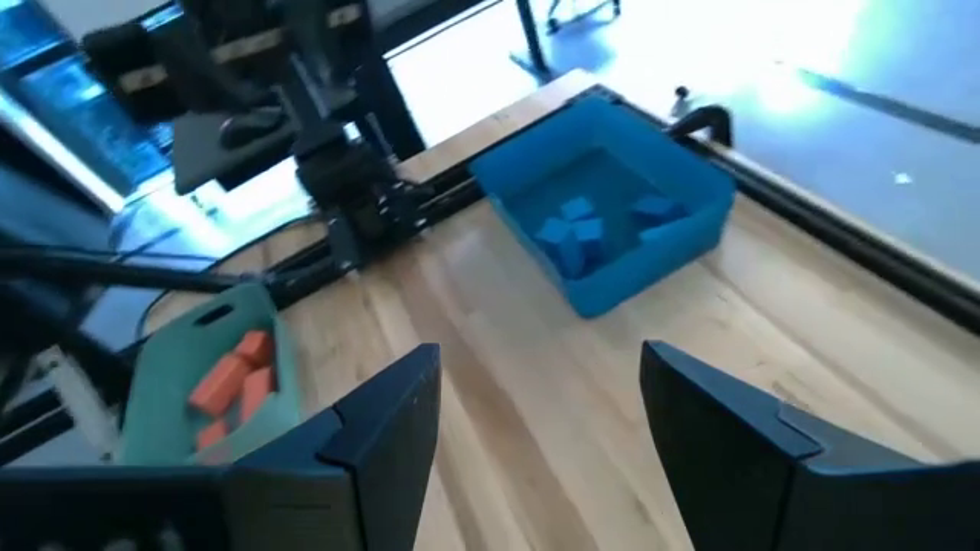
The blue blocks at x=590, y=230 is positioned to the gripper's right.
Depth-wise, along the approach, the blue blocks at x=590, y=230 lies in front of the fingers by 40.2 cm.
